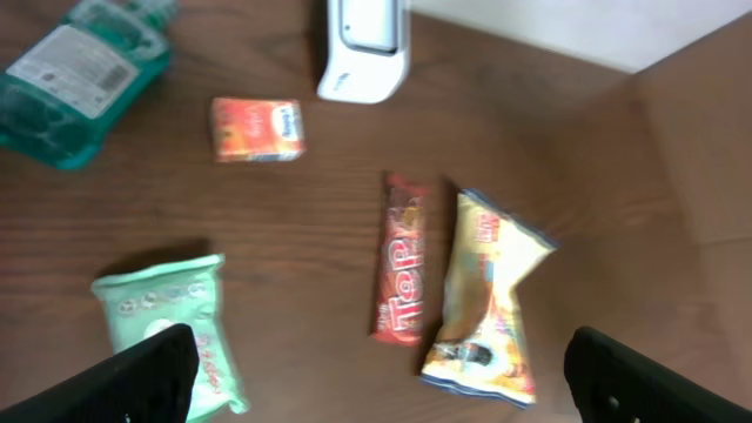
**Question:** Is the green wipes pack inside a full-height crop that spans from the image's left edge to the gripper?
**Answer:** yes

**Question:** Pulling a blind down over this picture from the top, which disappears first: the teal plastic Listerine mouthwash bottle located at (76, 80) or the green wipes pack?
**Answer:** the teal plastic Listerine mouthwash bottle

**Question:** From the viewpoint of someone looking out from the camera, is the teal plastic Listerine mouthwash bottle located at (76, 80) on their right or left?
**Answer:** left

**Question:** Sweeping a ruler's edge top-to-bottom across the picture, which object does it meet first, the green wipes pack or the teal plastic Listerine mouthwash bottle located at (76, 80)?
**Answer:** the teal plastic Listerine mouthwash bottle

